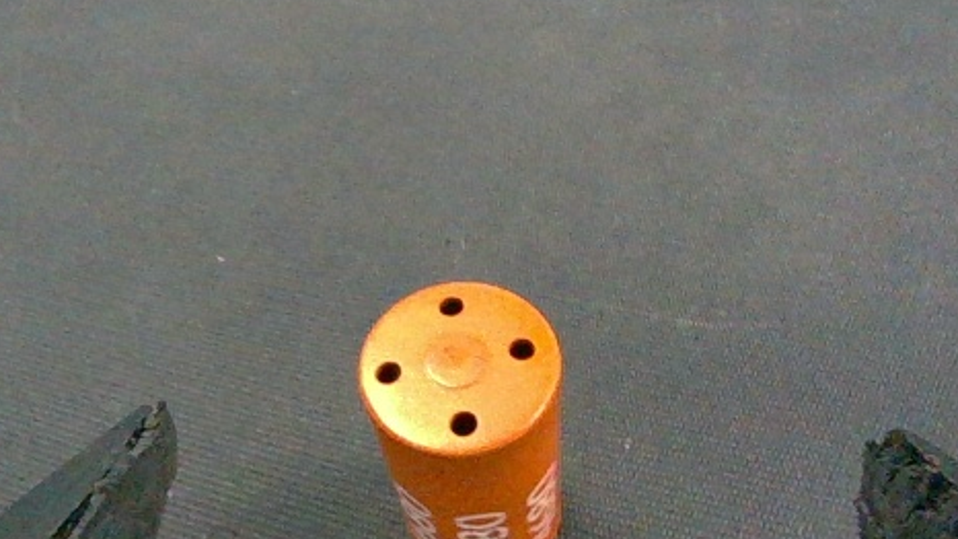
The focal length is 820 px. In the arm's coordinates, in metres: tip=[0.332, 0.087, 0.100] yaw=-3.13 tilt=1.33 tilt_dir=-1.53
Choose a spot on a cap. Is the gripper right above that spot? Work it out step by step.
Cap: at (465, 433)
Spot straight below the gripper: below the picture
Offset right in the picture ≈ -0.007 m
Offset up in the picture ≈ 0.040 m
Picture right, in the arm's axes = (cos(yaw), sin(yaw)) = (cos(-3.13), sin(-3.13)) = (-1.000, -0.012)
Picture up, in the arm's axes = (-sin(yaw), cos(yaw)) = (0.012, -1.000)
Move = offset right × picture right + offset up × picture up = -0.007 × (-1.000, -0.012) + 0.040 × (0.012, -1.000) = (0.007, -0.040) m
Target = tip + move = (0.332, 0.087) + (0.007, -0.040) = (0.339, 0.047) m
Length of the move = √(0.007² + (-0.040)²) = 0.041 m
Lined up (within 0.02 m)? 0.041 ≥ 0.02, so no
